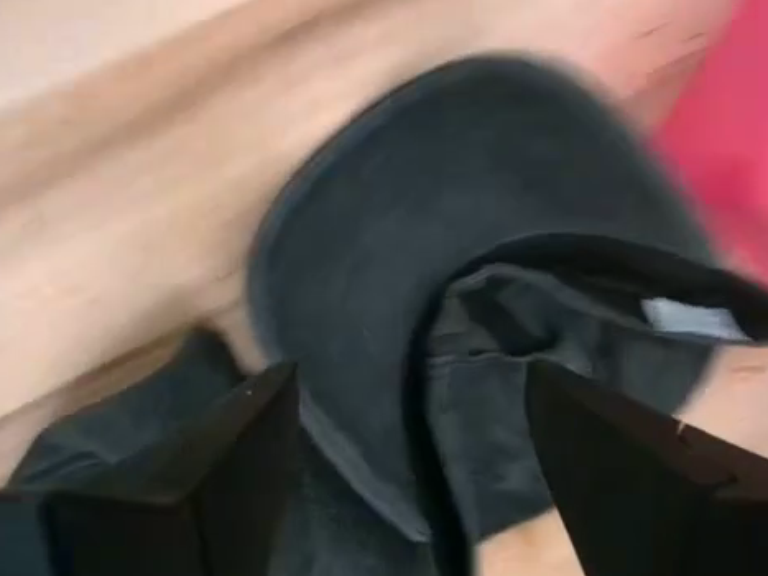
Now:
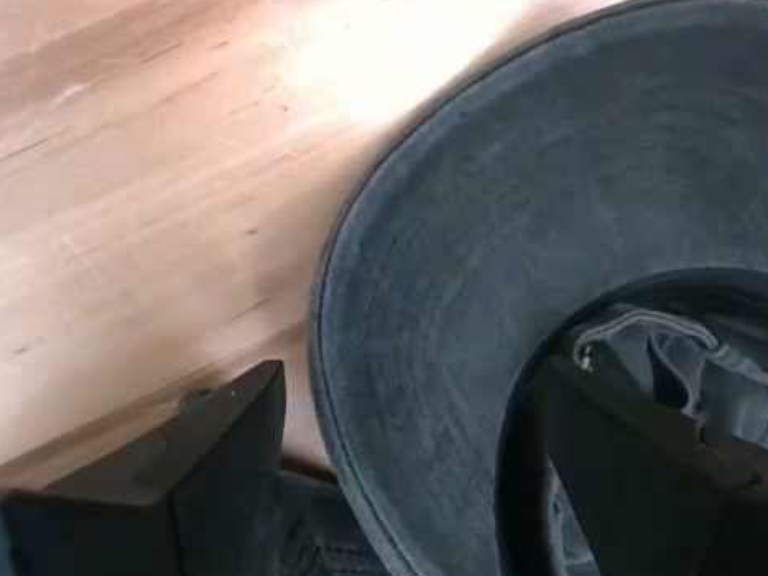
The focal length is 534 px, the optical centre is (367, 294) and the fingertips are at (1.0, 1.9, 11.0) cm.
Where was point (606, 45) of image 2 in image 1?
[426, 94]
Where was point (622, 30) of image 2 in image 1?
[432, 85]
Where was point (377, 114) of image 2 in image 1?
[297, 145]
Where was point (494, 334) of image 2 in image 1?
[392, 290]
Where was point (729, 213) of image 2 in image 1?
[543, 200]
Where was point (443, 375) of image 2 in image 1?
[353, 317]
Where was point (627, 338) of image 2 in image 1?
[488, 285]
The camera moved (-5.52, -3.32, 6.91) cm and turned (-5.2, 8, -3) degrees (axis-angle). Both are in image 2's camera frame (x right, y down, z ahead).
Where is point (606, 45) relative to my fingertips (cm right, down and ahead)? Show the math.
Same point in image 1: (426, 94)
Lens distortion: small
Corrected for the turn = (426, 94) rotated by (5.2, -8, 3) degrees = (364, 40)
Shift in x = 364 - 606 = -242 px
Pixels from centre = 364 - 367 = -3 px
Depth = (focal length * move right - pixels from centre * move ahead) / shift = (534 * (-5.52) - (-3) * 6.91) / (-242) = (-2947.68 - (-20.73)) / (-242) = -2926.95 / (-242) = 12.1 cm
Right of the camera = (x - centre x) * depth / focal length = (606 - 367) * 12.1 / 534 = 5.4 cm
Down from the camera = (y - centre y) * depth / focal length = (45 - 294) * 12.1 / 534 = -5.6 cm
Offset = (right, down, depth) - fingertips = (5.4, -5.6, 12.1) - (1.0, 1.9, 11.0) = (4.4, -7.5, 1.1) cm
Between the fingers? no
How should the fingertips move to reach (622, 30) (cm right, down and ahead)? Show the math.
Same point in image 1: (432, 85)
Lens distortion: small
Corrected for the turn = (432, 85) rotated by (5.2, -8, 3) degrees = (371, 31)
Shift in x = 371 - 622 = -251 px
Pixels from centre = 371 - 367 = 4 px
Depth = (focal length * move right - pixels from centre * move ahead) / shift = (534 * (-5.52) - 4 * 6.91) / (-251) = (-2947.68 - 27.64) / (-251) = -2975.32 / (-251) = 11.9 cm
Right of the camera = (x - centre x) * depth / focal length = (622 - 367) * 11.9 / 534 = 5.7 cm
Down from the camera = (y - centre y) * depth / focal length = (30 - 294) * 11.9 / 534 = -5.9 cm
Offset = (right, down, depth) - fingertips = (5.7, -5.9, 11.9) - (1.0, 1.9, 11.0) = (4.7, -7.8, 0.9) cm
Between the fingers? no
